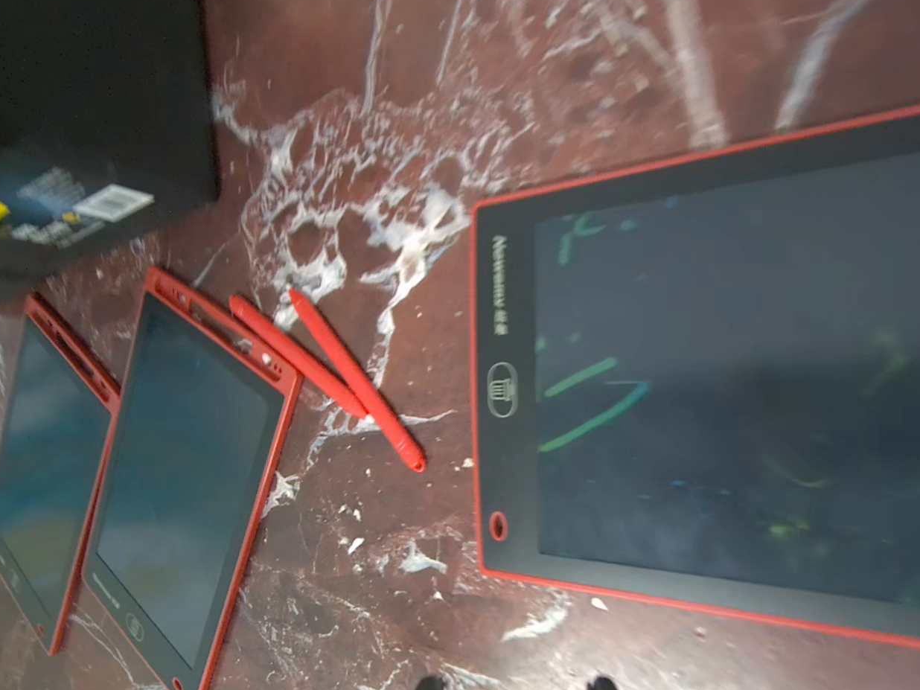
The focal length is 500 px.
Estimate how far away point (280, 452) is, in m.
0.269
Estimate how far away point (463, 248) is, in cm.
21.3
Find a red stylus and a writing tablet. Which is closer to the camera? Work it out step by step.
Red stylus: pixel (318, 326), depth ≈ 24.8 cm
Writing tablet: pixel (65, 388), depth ≈ 36.4 cm
Comparison: 24.8 < 36.4
Closer to the camera: red stylus
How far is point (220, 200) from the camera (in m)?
0.283
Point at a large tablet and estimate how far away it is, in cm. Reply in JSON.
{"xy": [859, 385], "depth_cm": 14.9}
